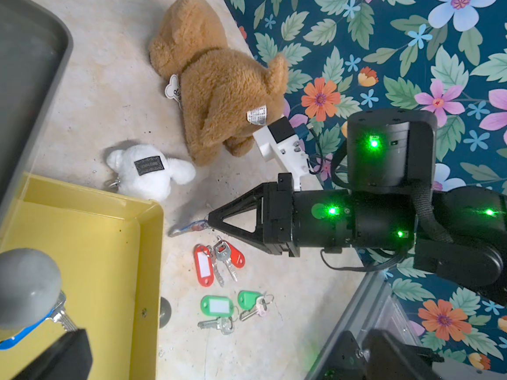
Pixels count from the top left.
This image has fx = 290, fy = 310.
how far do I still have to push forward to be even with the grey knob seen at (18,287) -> ~0.7in
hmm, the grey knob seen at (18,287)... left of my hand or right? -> left
